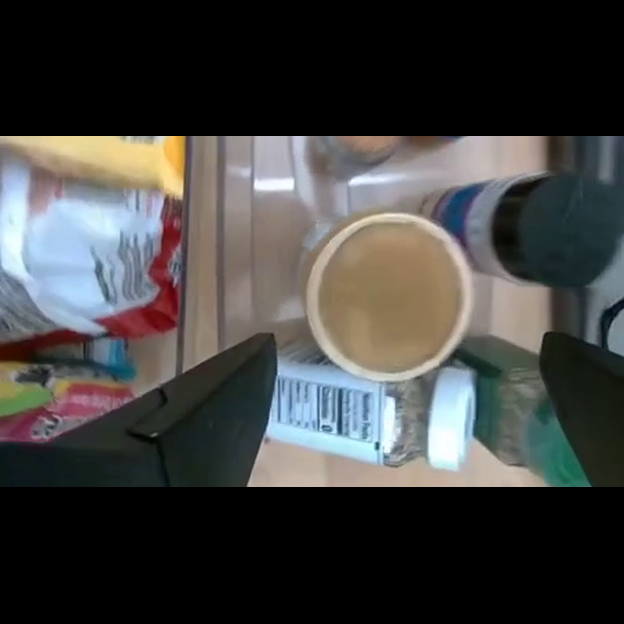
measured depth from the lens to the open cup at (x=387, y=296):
151 mm
